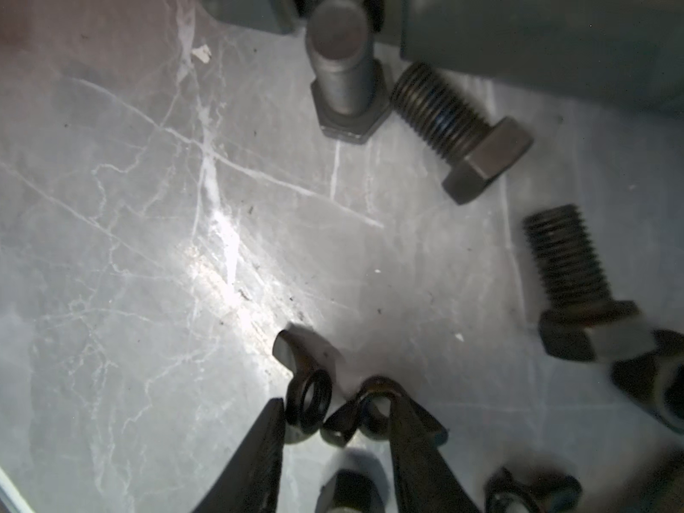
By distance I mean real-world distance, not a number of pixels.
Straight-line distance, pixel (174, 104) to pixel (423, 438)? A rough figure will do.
5 inches.
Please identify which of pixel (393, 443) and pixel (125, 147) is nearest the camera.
Pixel (393, 443).
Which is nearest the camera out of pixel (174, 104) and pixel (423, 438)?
Pixel (423, 438).
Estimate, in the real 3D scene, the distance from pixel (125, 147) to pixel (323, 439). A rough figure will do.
5 inches.
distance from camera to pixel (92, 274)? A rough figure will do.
5 inches.
